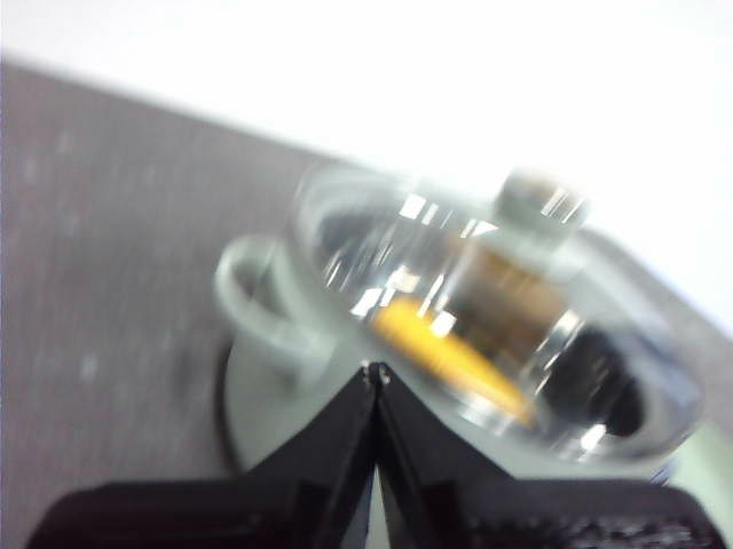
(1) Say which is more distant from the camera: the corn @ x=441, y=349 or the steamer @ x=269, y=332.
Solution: the corn
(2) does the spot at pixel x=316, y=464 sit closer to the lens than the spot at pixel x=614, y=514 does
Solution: no
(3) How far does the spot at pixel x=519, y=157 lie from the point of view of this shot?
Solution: 93.7 centimetres
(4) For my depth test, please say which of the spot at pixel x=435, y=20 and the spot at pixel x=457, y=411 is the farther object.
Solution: the spot at pixel x=435, y=20
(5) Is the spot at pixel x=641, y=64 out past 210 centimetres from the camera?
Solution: no
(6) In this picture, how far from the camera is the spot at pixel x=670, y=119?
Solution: 98.1 centimetres
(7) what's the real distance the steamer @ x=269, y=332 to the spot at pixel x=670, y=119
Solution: 102.5 centimetres
